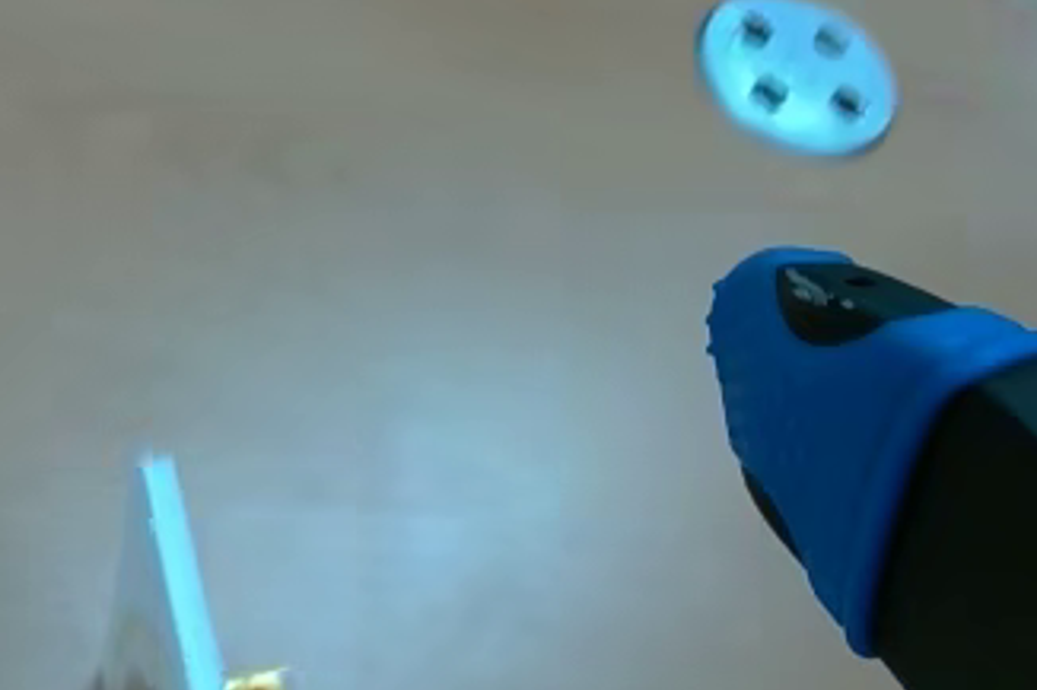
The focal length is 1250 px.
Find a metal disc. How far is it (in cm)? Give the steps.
Pixel: (790, 65)
Endpoints: (703, 25), (891, 119)
Size in pixels = √((891 - 703)² + (119 - 25)²) = 210 px
Physical size ≈ 7.6 cm
Distance = focal length × physical size / size in pixels = 1250 × 7.6 / 210 = 45.2 cm
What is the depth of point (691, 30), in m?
0.462
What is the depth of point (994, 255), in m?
0.431
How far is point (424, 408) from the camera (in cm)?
35.2
